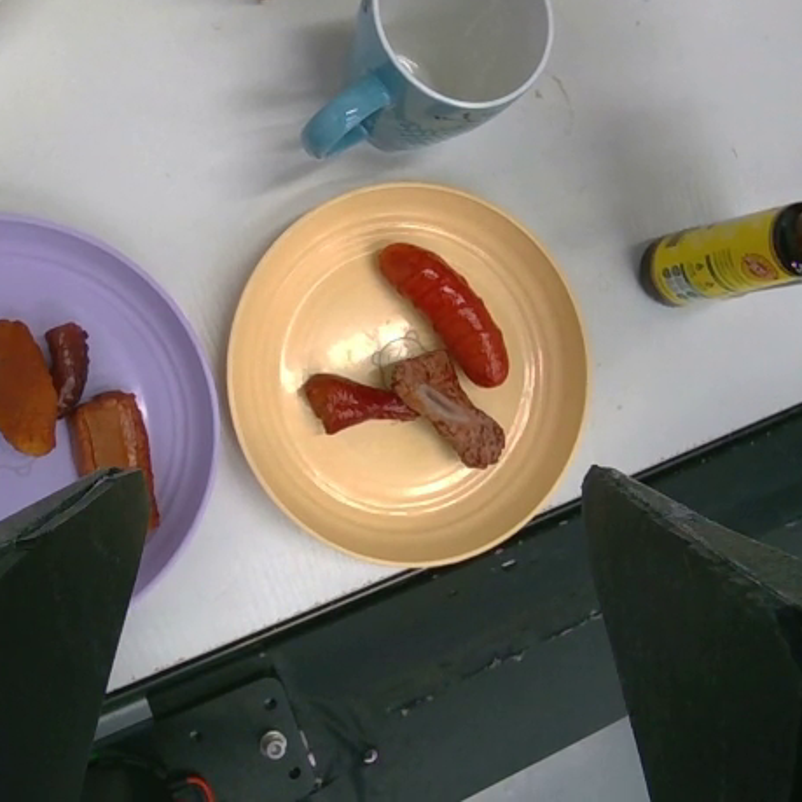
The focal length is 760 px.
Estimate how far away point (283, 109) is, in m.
0.401
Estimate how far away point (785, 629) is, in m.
0.076
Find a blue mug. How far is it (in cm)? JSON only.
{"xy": [453, 37], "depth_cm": 38.0}
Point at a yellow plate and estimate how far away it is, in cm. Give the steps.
Location: (371, 486)
Endpoints: (407, 184), (407, 565)
Size in pixels = 565 - 184 = 381 px
True size ≈ 19.9 cm
Distance = focal length · true size / size in pixels = 760 · 19.9 / 381 = 39.7 cm
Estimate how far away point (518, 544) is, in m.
0.440
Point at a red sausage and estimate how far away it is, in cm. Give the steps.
Location: (421, 276)
Endpoints: (395, 243), (506, 375)
Size in pixels = √((506 - 395)² + (375 - 243)²) = 172 px
True size ≈ 9.2 cm
Distance = focal length · true size / size in pixels = 760 · 9.2 / 172 = 40.7 cm
